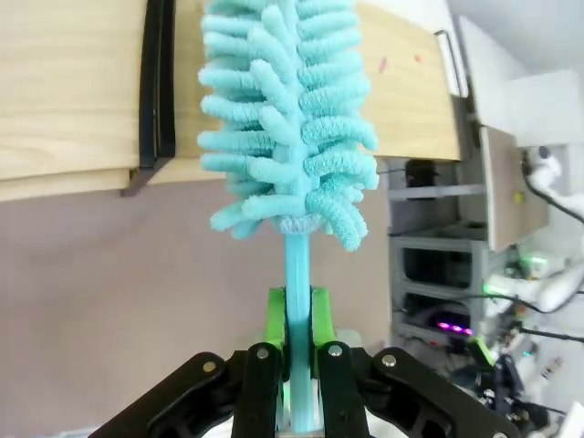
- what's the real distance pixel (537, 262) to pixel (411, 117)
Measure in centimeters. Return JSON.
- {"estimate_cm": 222.4}
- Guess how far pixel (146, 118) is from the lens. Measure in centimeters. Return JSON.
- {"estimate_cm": 20.8}
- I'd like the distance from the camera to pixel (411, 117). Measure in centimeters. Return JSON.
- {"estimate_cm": 36.7}
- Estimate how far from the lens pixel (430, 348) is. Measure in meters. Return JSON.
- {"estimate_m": 2.321}
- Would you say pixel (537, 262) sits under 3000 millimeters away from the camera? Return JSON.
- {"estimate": true}
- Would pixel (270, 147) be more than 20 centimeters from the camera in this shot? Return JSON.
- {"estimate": false}
